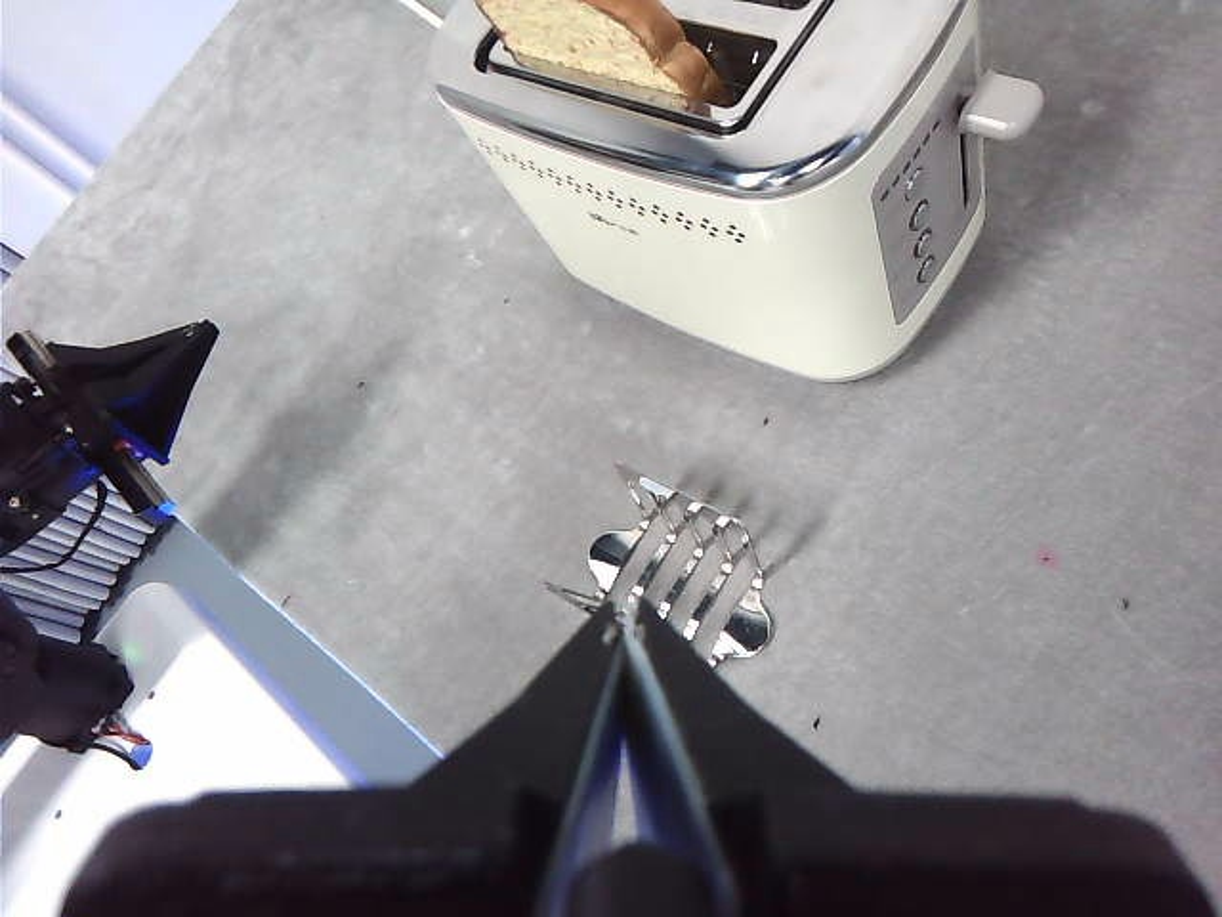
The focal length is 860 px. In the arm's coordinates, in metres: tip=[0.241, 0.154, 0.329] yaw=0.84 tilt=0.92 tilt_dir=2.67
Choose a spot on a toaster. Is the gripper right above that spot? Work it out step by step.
Toaster: pixel (736, 201)
Where the gripper would land: (846, 848)
Offset right in the image ~ 0.000 m
Offset up in the image ~ 0.216 m
Image right, in the arm's axes = (cos(yaw), sin(yaw)) = (cos(0.84), sin(0.84)) = (0.667, 0.745)
Image up, in the arm's axes = (-sin(yaw), cos(yaw)) = (-0.745, 0.667)
Move = offset right * image right + offset up * image up = 0.000 * (0.667, 0.745) + 0.216 * (-0.745, 0.667) = (-0.161, 0.144) m
Target = tip + move = (0.241, 0.154) + (-0.161, 0.144) = (0.080, 0.298) m
Length of the move = sqrt((-0.161)**2 + 0.144**2) = 0.216 m
Lined up (within 0.02 m)? 0.216 >= 0.02, so no
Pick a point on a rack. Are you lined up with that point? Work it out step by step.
Rack: pixel (684, 574)
Where the gripper would land: (846, 848)
Offset right in the image ~ -0.068 m
Offset up in the image ~ 0.133 m
Image right, in the arm's axes = (cos(yaw), sin(yaw)) = (cos(0.84), sin(0.84)) = (0.667, 0.745)
Image up, in the arm's axes = (-sin(yaw), cos(yaw)) = (-0.745, 0.667)
Move = offset right * image right + offset up * image up = -0.068 * (0.667, 0.745) + 0.133 * (-0.745, 0.667) = (-0.144, 0.038) m
Target = tip + move = (0.241, 0.154) + (-0.144, 0.038) = (0.097, 0.192) m
Length of the move = sqrt((-0.144)**2 + 0.038**2) = 0.149 m
Lined up (within 0.02 m)? 0.149 >= 0.02, so no
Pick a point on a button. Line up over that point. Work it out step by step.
Button: pixel (921, 216)
Where the gripper would land: (846, 848)
Offset right in the image ~ 0.072 m
Offset up in the image ~ 0.240 m
Image right, in the arm's axes = (cos(yaw), sin(yaw)) = (cos(0.84), sin(0.84)) = (0.667, 0.745)
Image up, in the arm's axes = (-sin(yaw), cos(yaw)) = (-0.745, 0.667)
Move = offset right * image right + offset up * image up = 0.072 * (0.667, 0.745) + 0.240 * (-0.745, 0.667) = (-0.131, 0.214) m
Target = tip + move = (0.241, 0.154) + (-0.131, 0.214) = (0.110, 0.368) m
Length of the move = sqrt((-0.131)**2 + 0.214**2) = 0.251 m
Lined up to begin with (within 0.02 m)? 0.251 >= 0.02, so no
